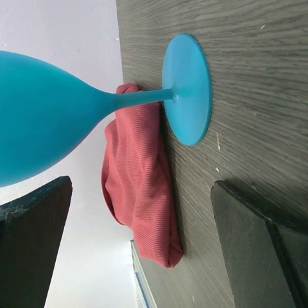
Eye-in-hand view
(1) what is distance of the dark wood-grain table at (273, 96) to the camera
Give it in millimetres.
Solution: 101
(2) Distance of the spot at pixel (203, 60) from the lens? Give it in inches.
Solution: 5.6
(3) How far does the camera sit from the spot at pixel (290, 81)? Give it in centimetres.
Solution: 9.2
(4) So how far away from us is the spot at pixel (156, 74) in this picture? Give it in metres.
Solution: 0.222
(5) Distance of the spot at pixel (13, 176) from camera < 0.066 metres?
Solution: no
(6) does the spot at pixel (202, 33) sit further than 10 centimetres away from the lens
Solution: yes
